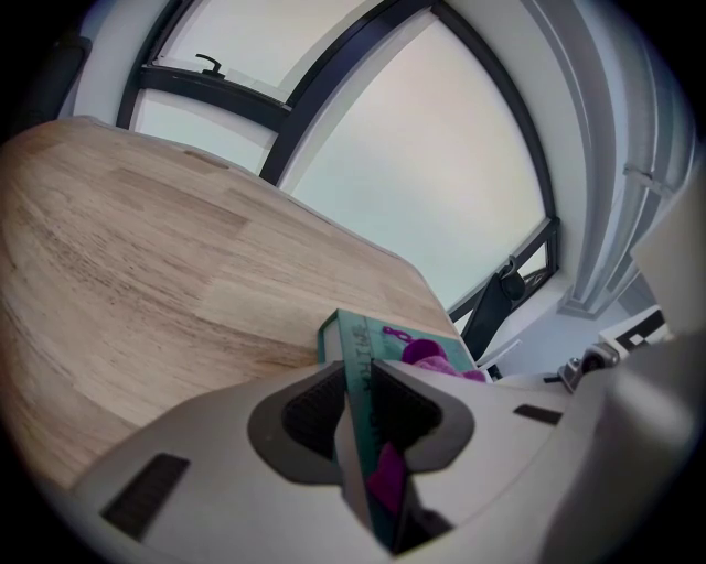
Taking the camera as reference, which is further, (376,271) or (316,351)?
(376,271)

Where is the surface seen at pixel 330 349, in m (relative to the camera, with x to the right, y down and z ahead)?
(-0.019, 0.054, 0.124)

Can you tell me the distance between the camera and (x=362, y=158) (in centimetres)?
59.5

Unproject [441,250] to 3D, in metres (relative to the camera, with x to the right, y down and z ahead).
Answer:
(0.524, -0.186, 0.931)

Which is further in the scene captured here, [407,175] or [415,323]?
[407,175]

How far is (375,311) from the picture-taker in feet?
0.744

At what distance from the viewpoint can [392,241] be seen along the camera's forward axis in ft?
2.847

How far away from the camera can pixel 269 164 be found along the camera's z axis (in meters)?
0.477

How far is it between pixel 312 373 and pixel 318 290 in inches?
4.43

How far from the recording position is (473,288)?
118.4cm

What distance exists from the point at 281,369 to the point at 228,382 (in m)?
0.036

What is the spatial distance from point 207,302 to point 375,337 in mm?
129

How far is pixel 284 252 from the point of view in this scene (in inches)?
7.49

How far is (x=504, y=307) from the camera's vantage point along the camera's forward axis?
664 mm

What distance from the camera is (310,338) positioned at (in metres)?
0.134

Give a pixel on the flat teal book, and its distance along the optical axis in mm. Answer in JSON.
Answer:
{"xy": [361, 339], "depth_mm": 119}

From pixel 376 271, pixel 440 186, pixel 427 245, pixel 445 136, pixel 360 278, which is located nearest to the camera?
pixel 360 278

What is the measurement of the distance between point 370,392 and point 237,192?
1.040 feet
